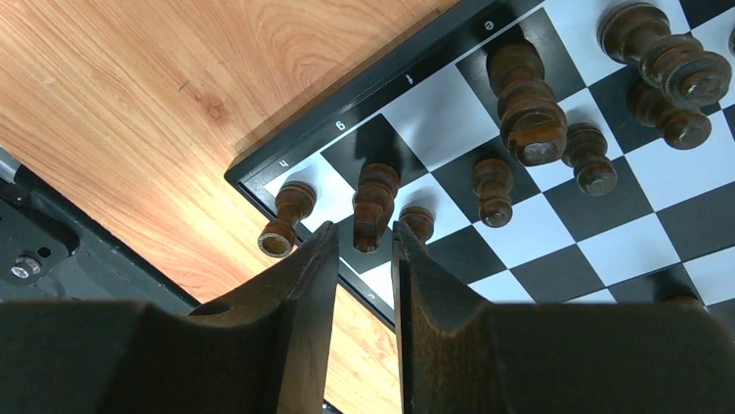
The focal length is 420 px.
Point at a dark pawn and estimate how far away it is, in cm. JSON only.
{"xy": [682, 124], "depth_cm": 11.6}
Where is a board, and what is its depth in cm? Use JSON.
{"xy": [694, 225], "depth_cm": 16.4}
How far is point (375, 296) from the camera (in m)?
0.215
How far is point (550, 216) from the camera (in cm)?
17.1
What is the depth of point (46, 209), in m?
0.232
